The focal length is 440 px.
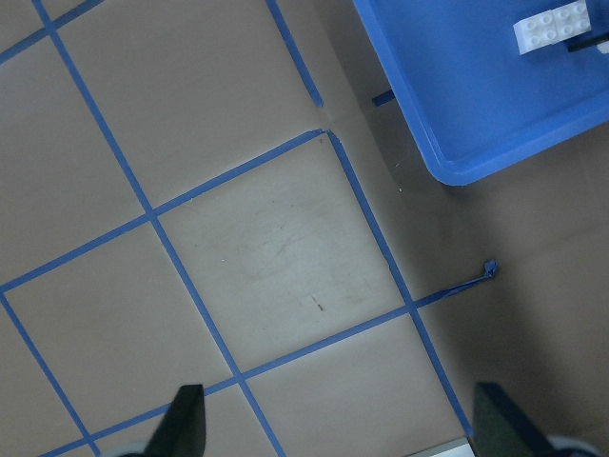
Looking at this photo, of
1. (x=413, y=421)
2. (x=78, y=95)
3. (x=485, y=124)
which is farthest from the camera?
(x=413, y=421)

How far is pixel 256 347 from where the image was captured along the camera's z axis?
571mm

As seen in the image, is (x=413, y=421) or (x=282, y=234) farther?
(x=413, y=421)

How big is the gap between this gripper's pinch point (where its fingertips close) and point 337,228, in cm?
37.6

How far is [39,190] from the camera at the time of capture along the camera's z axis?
21.79 inches

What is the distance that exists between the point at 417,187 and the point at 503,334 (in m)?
0.21

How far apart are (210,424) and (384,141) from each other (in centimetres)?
43.9

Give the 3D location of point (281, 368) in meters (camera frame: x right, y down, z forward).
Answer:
(-0.036, 0.184, 0.575)

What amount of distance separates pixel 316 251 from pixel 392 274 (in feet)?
0.32

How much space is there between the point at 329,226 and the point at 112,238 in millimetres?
276

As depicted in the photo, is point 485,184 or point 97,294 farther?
point 97,294

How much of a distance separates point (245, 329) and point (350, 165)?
0.25 metres

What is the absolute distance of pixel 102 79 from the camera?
51.9cm

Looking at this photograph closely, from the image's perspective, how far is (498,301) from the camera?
20.95 inches

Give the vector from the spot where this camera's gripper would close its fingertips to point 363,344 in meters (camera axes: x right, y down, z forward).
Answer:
(0.058, 0.088, 0.397)

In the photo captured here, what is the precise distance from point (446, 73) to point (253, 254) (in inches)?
12.04

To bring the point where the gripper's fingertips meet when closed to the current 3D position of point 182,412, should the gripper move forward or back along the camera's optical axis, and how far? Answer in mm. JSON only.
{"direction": "back", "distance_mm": 36}

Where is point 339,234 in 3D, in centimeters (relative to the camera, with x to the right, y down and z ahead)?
(3.7, 0.8, 53.2)

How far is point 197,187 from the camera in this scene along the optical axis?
536mm

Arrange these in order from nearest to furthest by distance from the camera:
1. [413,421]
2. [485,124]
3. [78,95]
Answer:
1. [485,124]
2. [78,95]
3. [413,421]

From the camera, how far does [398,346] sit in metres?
0.55

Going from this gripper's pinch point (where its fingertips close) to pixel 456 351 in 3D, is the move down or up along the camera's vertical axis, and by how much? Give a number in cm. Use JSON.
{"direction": "down", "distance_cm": 9.6}

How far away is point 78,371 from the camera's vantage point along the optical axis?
601mm

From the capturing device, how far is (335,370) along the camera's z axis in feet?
1.86

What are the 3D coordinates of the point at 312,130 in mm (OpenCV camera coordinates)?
(5, -113, 510)

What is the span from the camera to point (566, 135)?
45.9cm

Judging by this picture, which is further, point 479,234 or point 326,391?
point 326,391
